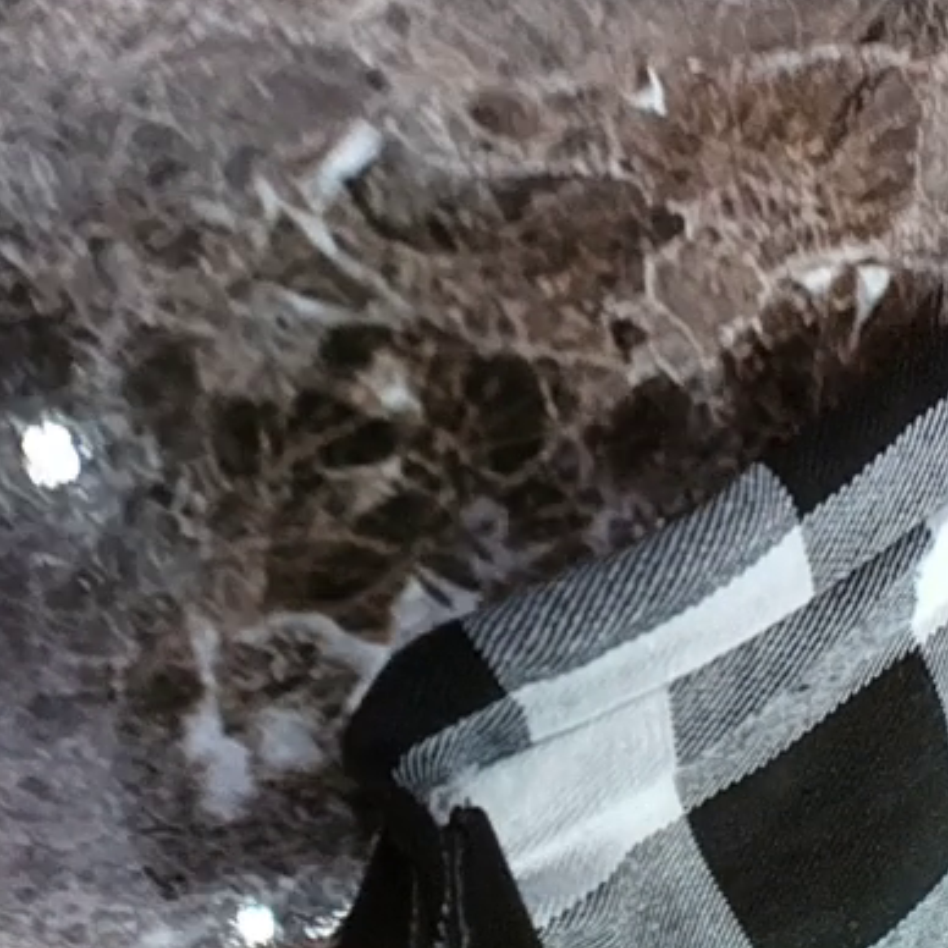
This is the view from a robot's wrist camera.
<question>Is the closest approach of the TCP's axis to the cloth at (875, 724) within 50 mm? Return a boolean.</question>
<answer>False</answer>
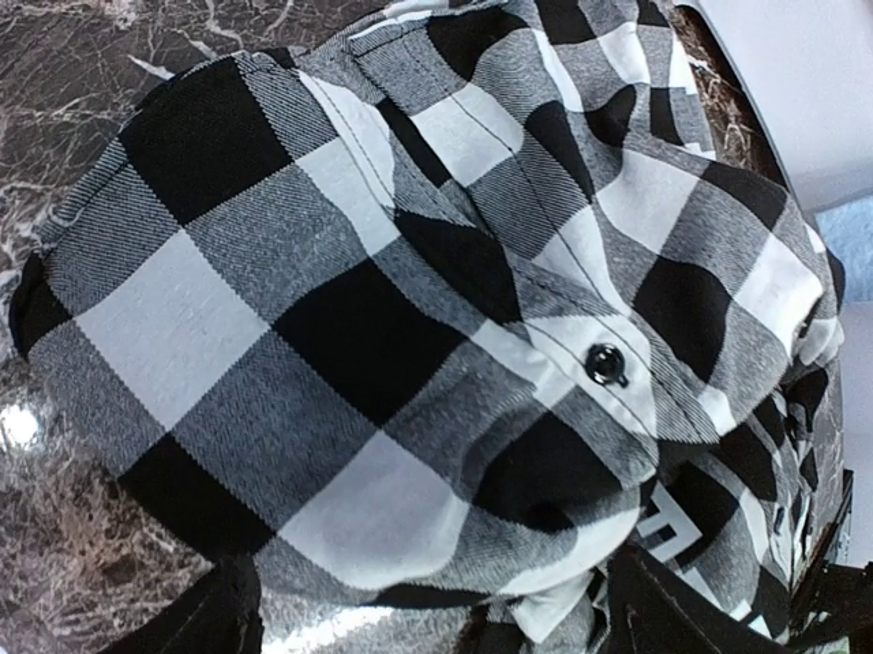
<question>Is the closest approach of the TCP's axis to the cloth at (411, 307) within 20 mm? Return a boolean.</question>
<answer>False</answer>
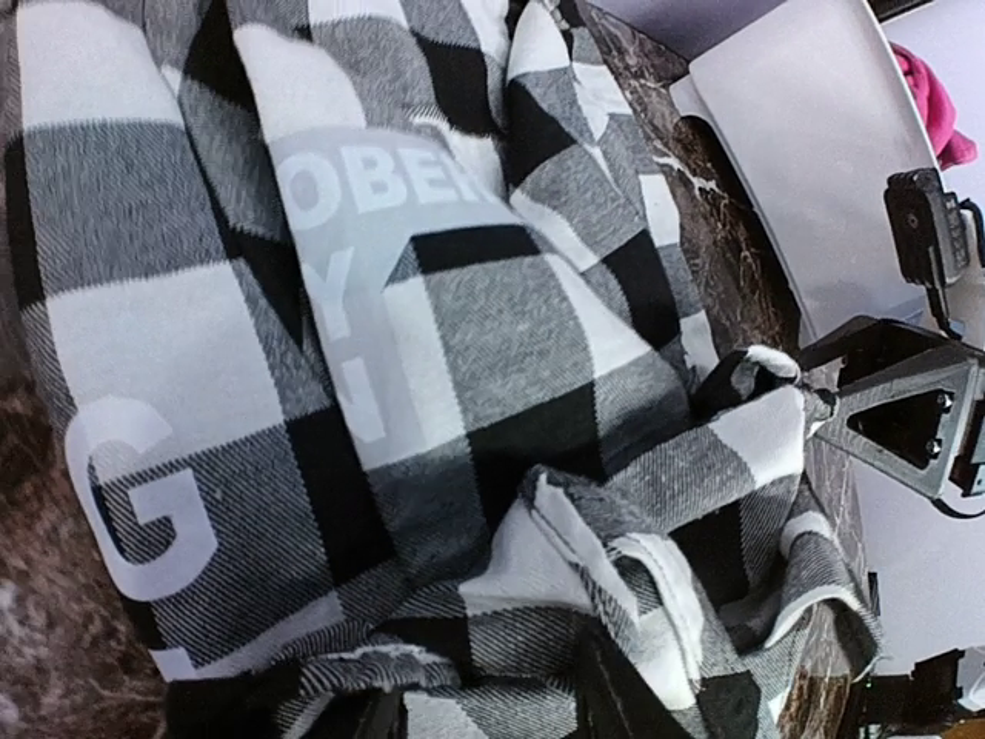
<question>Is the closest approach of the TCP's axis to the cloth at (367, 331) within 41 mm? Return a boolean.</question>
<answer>False</answer>
